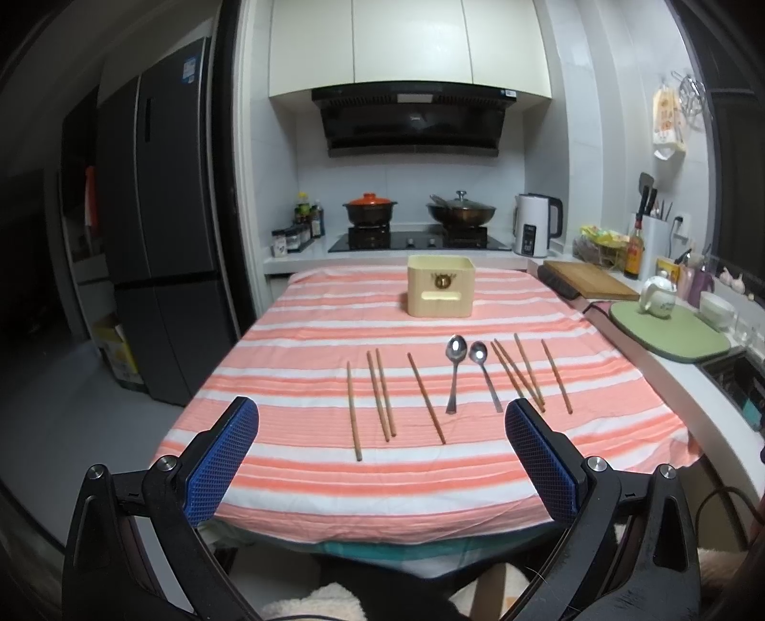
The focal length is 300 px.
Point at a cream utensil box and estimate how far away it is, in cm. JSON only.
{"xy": [442, 281], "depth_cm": 66.8}
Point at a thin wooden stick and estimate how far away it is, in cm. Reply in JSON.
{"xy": [423, 391], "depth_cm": 46.2}
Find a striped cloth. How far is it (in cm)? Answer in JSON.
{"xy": [301, 486], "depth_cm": 30.2}
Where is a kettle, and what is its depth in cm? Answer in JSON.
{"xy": [532, 231], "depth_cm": 97.0}
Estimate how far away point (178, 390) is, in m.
1.346
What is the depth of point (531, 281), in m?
0.902
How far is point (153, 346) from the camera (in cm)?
123.6
